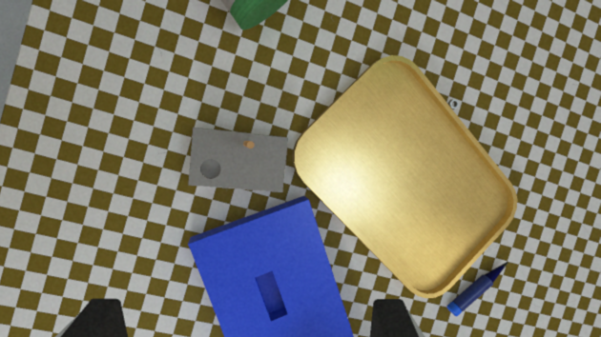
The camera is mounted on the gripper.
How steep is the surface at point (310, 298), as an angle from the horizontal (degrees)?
0°
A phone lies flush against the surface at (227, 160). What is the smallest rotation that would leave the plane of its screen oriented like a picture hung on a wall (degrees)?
90°
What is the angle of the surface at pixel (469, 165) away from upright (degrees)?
90°
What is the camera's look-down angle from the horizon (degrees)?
77°
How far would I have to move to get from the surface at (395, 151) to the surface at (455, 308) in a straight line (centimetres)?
19 cm
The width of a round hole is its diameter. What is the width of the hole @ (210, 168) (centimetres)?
2 cm
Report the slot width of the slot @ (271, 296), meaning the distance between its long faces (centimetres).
2 cm
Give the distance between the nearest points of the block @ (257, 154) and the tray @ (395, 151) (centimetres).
1 cm
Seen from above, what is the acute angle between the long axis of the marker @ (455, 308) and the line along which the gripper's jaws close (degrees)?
37°
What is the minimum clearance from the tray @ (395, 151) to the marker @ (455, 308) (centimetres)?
2 cm
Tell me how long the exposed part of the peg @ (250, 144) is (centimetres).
7 cm
